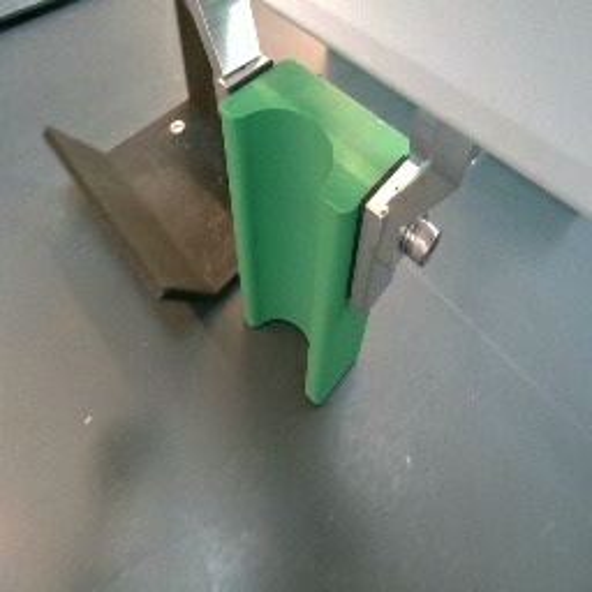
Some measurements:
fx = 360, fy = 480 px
Q: What's the length of the vector from the surface at column 292, row 442 to the surface at column 502, row 49?
A: 5.9 inches
Q: What's the length of the vector from the surface at column 234, row 49 to the surface at column 190, row 75?
A: 5.6 inches
Q: What's the length of the vector from the surface at column 91, row 454 to the surface at column 262, row 403?
A: 3.3 inches
Q: What's the camera's distance to the surface at column 479, row 276?
A: 8.9 inches
